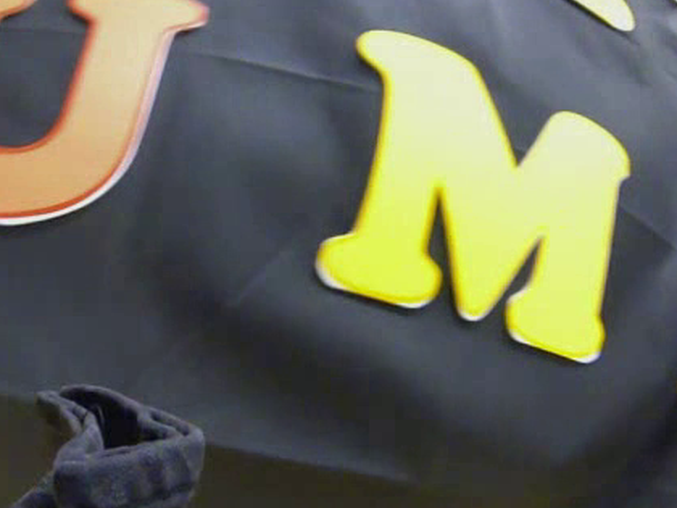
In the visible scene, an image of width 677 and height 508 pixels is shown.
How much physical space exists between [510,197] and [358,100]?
7.16 inches

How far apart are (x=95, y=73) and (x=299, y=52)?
0.186 metres

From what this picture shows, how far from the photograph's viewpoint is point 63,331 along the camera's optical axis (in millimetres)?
370

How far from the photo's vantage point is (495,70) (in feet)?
1.738

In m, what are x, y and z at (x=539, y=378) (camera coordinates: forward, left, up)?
(0.528, -0.230, -0.133)

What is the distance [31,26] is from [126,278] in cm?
30.3

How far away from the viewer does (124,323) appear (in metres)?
0.389

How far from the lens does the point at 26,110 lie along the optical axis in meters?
0.390

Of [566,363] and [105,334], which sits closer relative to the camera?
[105,334]

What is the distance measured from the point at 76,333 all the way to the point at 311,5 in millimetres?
420

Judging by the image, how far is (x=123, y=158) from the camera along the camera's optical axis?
0.402 meters

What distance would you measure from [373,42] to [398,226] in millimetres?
211

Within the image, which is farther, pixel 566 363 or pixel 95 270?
pixel 566 363

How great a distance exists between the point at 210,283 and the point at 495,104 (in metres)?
0.374

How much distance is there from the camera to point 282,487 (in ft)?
1.432

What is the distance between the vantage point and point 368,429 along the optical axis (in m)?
0.461

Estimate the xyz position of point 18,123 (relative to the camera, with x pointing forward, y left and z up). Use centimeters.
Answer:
(38.8, 26.7, 14.9)

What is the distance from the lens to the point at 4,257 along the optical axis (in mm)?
358

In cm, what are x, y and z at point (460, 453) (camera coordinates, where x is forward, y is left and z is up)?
(49.9, -14.2, -22.0)

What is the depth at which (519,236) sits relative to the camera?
0.520 meters
